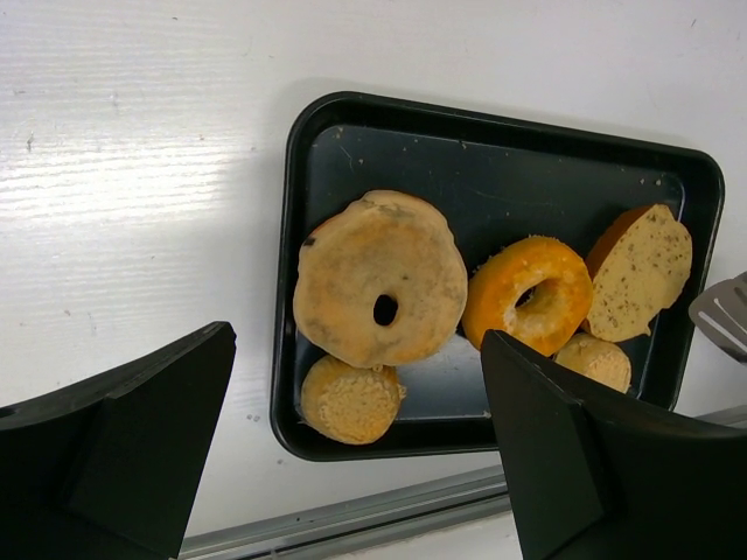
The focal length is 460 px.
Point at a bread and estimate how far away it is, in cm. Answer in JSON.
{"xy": [639, 263], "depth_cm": 34.7}
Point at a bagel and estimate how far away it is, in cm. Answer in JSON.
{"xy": [385, 251], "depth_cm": 26.5}
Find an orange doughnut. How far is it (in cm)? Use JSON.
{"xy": [540, 263], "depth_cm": 31.2}
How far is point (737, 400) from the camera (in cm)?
44.5
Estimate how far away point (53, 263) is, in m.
0.262
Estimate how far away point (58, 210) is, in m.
0.258
